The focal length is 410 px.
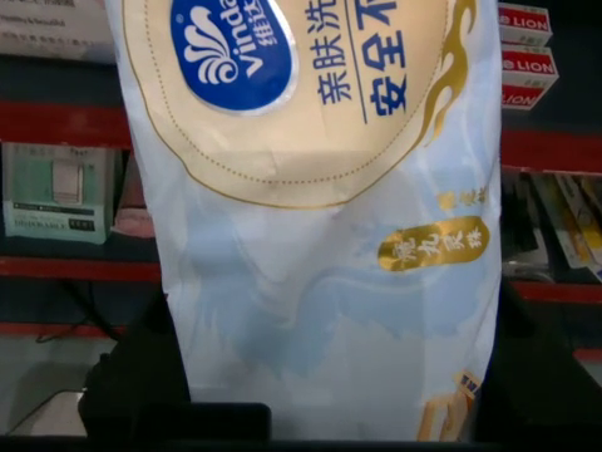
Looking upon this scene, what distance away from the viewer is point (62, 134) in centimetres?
36.3

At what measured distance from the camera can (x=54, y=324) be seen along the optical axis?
3.345ft

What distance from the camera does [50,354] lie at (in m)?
1.068

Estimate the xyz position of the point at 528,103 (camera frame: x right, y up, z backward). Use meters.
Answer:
(0.203, 0.110, -0.374)

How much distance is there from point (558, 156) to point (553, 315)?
0.917m

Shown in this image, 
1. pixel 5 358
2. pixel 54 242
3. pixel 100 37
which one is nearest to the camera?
pixel 100 37

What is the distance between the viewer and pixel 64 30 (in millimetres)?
312

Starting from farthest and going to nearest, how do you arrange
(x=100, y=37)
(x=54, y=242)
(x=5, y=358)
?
(x=5, y=358) → (x=54, y=242) → (x=100, y=37)

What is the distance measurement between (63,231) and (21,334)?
0.570m

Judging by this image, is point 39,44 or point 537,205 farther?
point 537,205

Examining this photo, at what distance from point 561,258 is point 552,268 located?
0.030 meters

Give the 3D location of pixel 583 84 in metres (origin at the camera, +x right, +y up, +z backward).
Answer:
(0.272, 0.136, -0.403)

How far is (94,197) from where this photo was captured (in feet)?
2.318

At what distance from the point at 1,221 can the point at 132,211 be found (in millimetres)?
240

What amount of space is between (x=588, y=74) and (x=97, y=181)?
70.5cm

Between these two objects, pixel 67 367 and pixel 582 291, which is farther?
pixel 67 367

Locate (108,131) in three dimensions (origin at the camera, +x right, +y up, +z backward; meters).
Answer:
(-0.172, 0.084, -0.360)

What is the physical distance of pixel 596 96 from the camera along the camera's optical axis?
398mm

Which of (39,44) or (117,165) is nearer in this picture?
(39,44)

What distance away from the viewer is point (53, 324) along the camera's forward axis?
1.019 metres

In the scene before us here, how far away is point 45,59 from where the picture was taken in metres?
0.361

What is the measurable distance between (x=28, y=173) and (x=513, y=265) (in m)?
0.868

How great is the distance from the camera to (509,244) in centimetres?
74.9
